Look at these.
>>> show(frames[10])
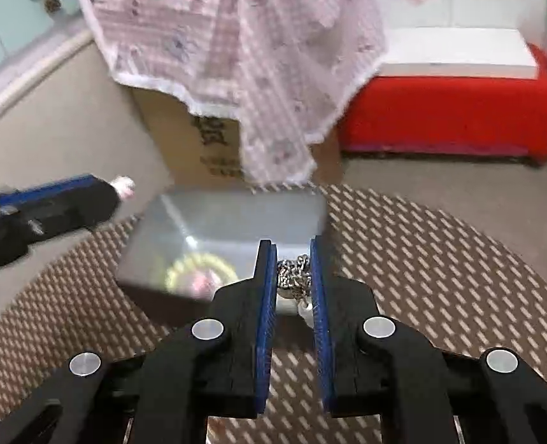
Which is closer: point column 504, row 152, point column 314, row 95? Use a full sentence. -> Between point column 504, row 152 and point column 314, row 95, the one more in the foreground is point column 314, row 95.
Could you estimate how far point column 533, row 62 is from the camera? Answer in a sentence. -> The distance between the camera and point column 533, row 62 comes out to 94.9 cm.
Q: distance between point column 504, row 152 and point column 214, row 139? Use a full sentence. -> From point column 504, row 152 to point column 214, row 139 it is 95.5 cm.
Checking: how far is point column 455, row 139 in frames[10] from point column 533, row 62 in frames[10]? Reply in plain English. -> Straight-line distance, point column 455, row 139 in frames[10] to point column 533, row 62 in frames[10]: 37.9 cm.
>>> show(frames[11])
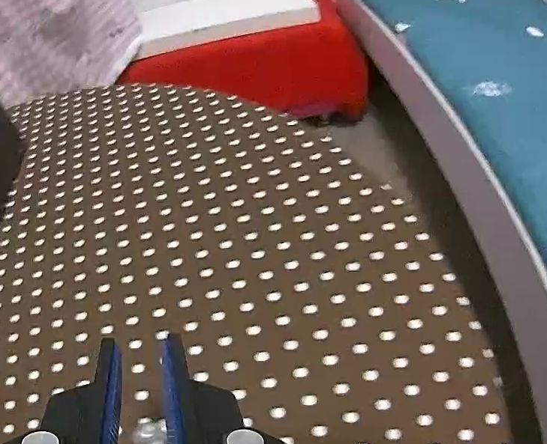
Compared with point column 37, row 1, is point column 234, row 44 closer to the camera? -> nope
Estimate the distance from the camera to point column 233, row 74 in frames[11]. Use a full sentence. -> The depth at point column 233, row 74 in frames[11] is 125.5 cm.
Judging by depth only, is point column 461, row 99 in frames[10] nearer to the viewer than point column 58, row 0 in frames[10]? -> nope
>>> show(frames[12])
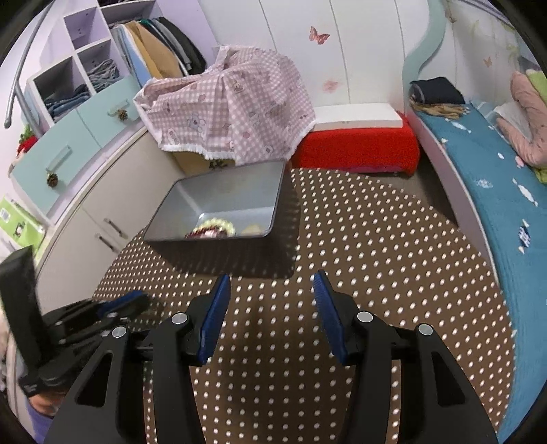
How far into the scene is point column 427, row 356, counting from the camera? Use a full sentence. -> Relative to the camera, point column 427, row 356 sits at a depth of 4.7 cm.
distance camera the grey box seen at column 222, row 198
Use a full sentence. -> From the lens, the grey box seen at column 222, row 198 is about 25.7 cm away.
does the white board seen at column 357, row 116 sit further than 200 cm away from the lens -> nope
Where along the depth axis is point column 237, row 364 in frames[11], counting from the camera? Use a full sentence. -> The depth at point column 237, row 364 in frames[11] is 17.0 cm.
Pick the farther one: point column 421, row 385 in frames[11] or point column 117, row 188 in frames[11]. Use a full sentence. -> Comparing point column 421, row 385 in frames[11] with point column 117, row 188 in frames[11], the object at greater depth is point column 117, row 188 in frames[11].
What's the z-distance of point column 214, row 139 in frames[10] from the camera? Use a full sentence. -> Relative to the camera, point column 214, row 139 in frames[10] sits at a depth of 103.2 cm.
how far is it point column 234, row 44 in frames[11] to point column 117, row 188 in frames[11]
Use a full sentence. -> The vector from point column 234, row 44 in frames[11] to point column 117, row 188 in frames[11] has a length of 105.3 cm.
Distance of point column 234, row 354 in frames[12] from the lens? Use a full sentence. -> In camera coordinates, point column 234, row 354 in frames[12] has a depth of 15.7 cm.
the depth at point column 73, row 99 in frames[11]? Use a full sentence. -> Point column 73, row 99 in frames[11] has a depth from the camera of 34.0 cm.
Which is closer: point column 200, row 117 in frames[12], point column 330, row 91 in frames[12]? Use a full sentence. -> Weighing point column 200, row 117 in frames[12] against point column 330, row 91 in frames[12] for camera distance, the nearer is point column 200, row 117 in frames[12].
